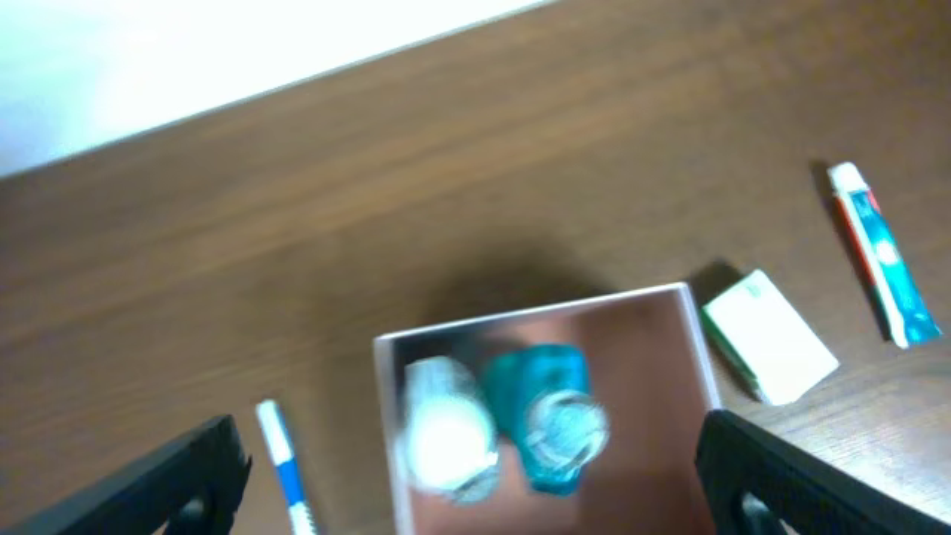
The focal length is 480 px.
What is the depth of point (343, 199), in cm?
41.6
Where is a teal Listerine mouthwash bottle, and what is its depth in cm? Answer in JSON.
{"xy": [550, 416], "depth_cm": 21.2}
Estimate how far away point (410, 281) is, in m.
0.40
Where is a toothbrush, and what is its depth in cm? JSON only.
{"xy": [269, 413], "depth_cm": 37.2}
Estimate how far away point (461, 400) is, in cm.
25.9
